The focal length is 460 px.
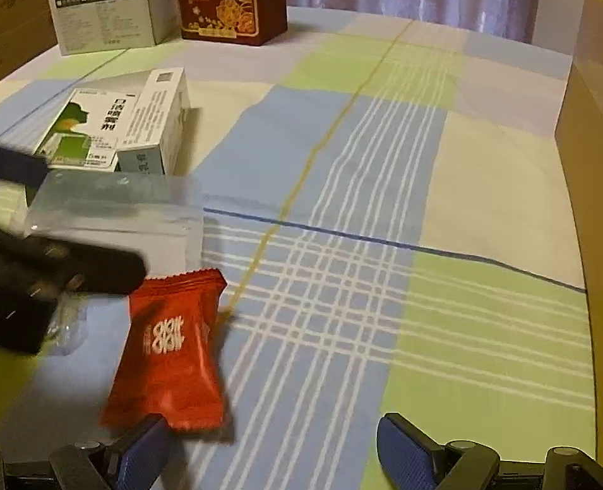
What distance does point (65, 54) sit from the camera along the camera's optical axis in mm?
501

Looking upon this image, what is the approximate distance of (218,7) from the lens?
45.7cm

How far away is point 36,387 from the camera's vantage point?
17.2 cm

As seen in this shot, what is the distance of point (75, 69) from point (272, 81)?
0.241 metres

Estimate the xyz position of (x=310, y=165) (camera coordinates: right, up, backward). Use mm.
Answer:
(6, 50, -295)

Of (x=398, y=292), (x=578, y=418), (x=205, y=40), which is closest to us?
(x=578, y=418)

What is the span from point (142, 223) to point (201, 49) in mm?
297

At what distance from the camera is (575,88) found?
28.3 centimetres

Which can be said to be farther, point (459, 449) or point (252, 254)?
point (252, 254)

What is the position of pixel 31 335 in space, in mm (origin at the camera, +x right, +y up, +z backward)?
(-68, -21, -104)

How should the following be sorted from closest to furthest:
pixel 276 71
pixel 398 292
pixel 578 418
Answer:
1. pixel 578 418
2. pixel 398 292
3. pixel 276 71

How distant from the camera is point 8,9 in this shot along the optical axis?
3.043ft

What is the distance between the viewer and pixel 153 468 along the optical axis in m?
0.107

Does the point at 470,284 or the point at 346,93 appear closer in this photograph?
the point at 470,284

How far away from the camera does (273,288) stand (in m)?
0.217

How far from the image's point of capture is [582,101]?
0.871ft

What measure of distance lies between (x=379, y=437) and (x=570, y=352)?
10.9 centimetres

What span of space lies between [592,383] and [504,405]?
0.049 m

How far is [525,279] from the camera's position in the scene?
0.223m

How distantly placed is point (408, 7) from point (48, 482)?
1.512 metres

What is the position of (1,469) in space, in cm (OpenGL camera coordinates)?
(-5.6, -4.0, -6.7)

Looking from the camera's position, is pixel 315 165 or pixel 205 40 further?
pixel 205 40

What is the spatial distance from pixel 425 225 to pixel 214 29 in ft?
1.171
